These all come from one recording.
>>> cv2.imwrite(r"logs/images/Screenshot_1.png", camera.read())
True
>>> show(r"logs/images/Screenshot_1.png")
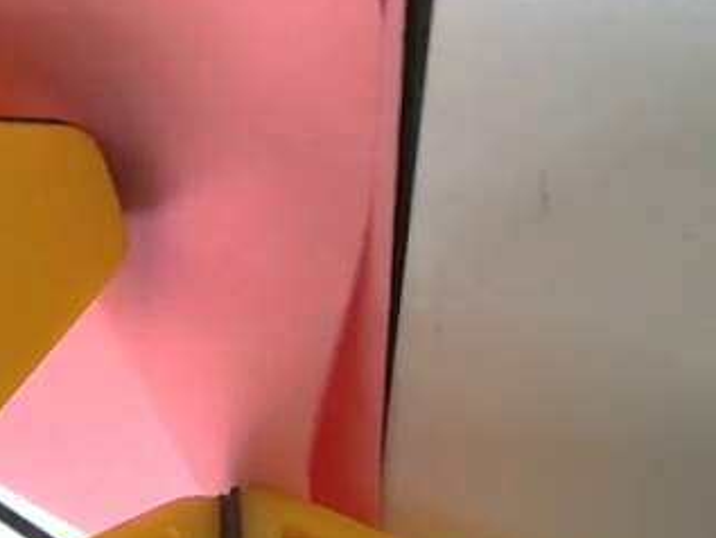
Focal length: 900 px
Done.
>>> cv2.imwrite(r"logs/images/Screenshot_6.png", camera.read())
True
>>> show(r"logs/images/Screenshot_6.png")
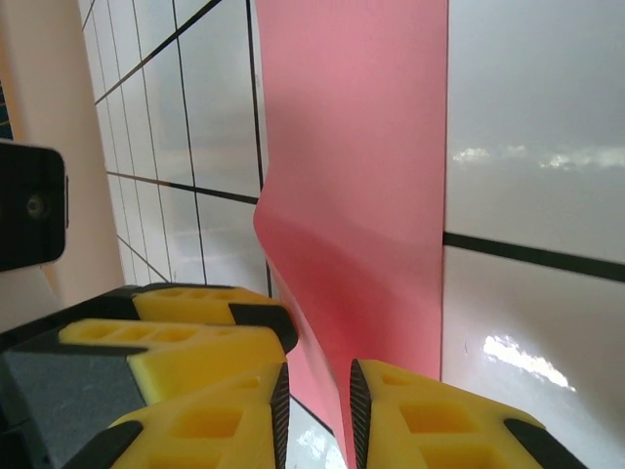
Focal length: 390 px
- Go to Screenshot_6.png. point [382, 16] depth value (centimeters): 11.0
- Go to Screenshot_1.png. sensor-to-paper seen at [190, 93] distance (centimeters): 8.9
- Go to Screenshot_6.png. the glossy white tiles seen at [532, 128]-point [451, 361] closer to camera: glossy white tiles seen at [532, 128]
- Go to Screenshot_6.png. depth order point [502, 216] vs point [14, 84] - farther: point [14, 84]
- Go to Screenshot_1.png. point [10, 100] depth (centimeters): 10.2
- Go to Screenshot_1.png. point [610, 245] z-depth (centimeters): 7.4
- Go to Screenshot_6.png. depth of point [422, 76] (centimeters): 10.3
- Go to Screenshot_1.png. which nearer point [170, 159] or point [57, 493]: point [170, 159]
